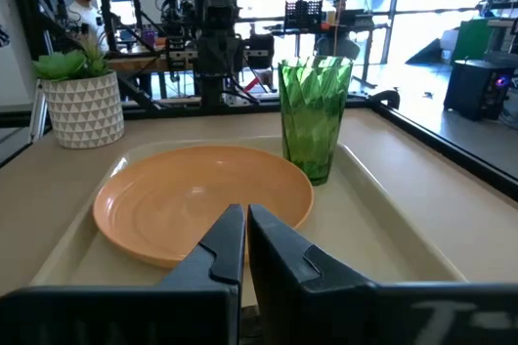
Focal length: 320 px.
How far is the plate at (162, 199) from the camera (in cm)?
37.5
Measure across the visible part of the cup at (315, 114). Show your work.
Physical size: about 16.7 cm
Edge pixels: (315, 56), (315, 185)
Size in the image = 185 - 56 = 129 px
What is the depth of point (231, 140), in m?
0.553
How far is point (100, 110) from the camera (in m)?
0.580
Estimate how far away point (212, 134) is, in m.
0.641
